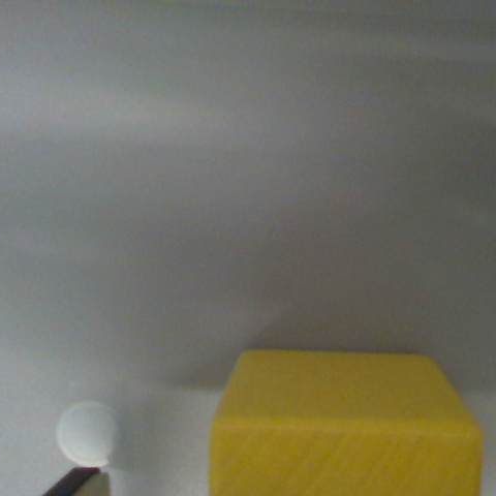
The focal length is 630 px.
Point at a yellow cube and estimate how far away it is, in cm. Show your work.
Location: (344, 429)
Opposite edges: (213, 423), (475, 423)
Apparent span = 475 - 213 = 262 px
Actual span ≈ 4.3 cm
Distance from the camera = focal length × actual span / apparent span = 630 × 4.3 / 262 = 10.3 cm
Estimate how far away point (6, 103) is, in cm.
13.5
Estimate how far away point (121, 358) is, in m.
0.143
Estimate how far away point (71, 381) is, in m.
0.144
